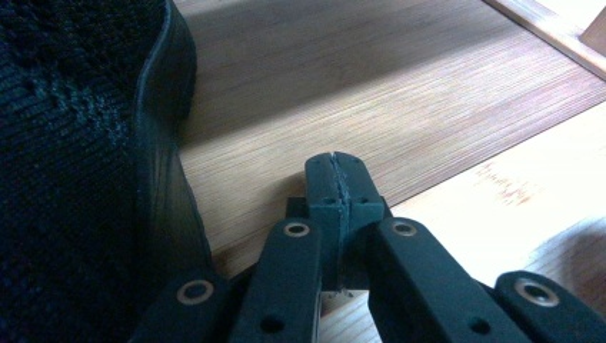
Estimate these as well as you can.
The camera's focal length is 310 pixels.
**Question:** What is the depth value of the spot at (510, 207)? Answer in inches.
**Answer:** 4.3 inches from the camera.

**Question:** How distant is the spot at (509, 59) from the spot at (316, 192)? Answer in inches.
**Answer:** Estimated: 5.4 inches.

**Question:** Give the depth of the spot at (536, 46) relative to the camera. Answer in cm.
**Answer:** The depth is 15.8 centimetres.

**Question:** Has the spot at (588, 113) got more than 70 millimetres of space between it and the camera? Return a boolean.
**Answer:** true

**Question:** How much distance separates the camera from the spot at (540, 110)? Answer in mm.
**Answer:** 134 millimetres or so.

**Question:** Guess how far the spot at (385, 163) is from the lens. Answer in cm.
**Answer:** The depth is 12.1 centimetres.

